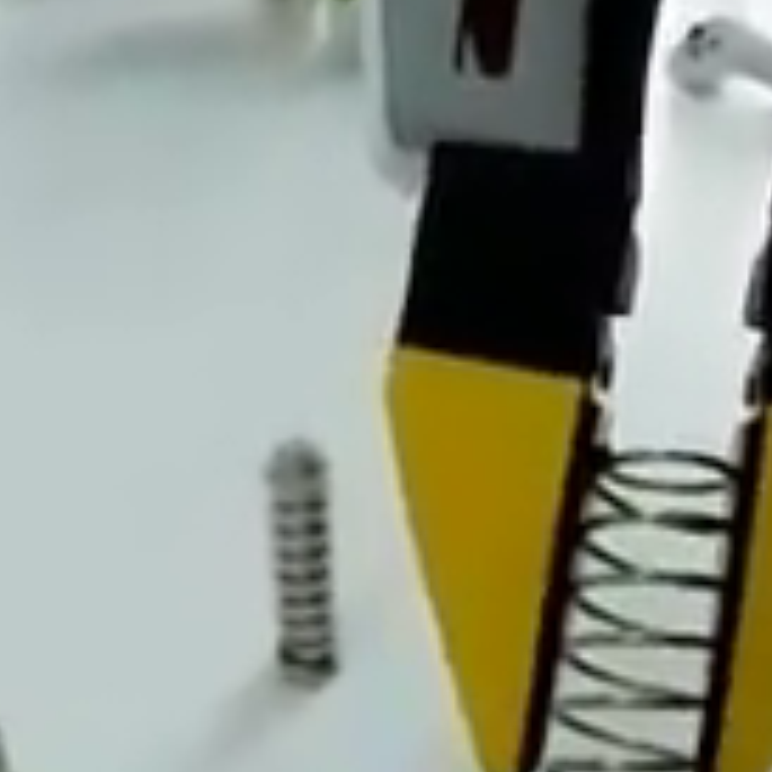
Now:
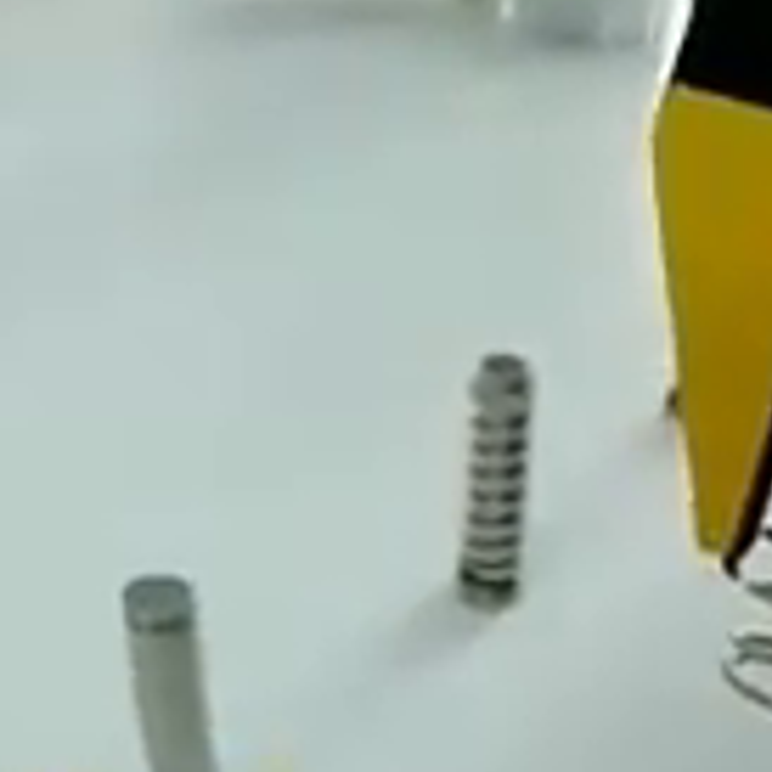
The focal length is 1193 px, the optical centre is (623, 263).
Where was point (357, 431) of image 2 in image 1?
[174, 505]
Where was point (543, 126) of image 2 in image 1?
[348, 162]
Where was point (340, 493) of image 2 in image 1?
[160, 573]
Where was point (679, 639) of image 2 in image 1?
hidden
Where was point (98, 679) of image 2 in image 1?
out of view
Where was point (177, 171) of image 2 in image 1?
out of view
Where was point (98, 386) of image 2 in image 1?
out of view
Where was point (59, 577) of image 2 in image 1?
out of view
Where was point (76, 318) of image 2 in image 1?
out of view
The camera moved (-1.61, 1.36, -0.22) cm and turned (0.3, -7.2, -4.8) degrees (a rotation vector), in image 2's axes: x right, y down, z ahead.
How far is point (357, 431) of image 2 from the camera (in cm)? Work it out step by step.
Match in image 1: (174, 505)
Lens distortion: too large to triangulate
Estimated depth ≈ 33.3 cm
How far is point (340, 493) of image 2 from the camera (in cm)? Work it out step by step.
Match in image 1: (160, 573)
Lens distortion: too large to triangulate
Estimated depth ≈ 30.1 cm
